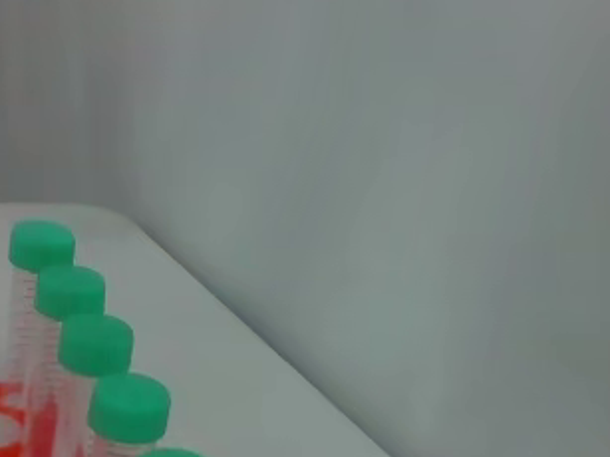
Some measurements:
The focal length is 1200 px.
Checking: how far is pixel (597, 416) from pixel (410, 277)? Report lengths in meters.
Approximately 0.124 meters.

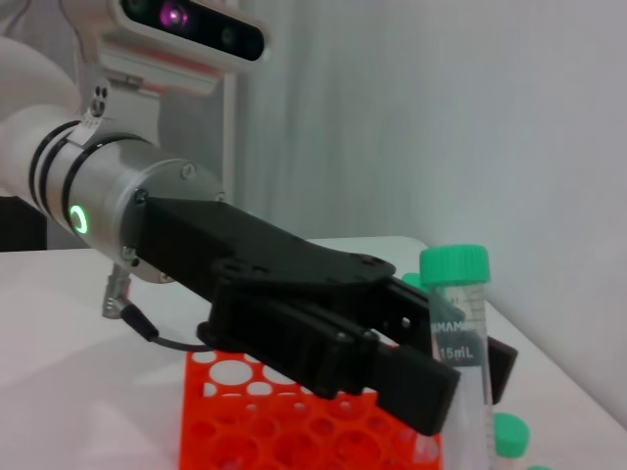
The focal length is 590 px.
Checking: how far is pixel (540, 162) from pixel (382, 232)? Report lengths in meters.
Approximately 0.341 meters.

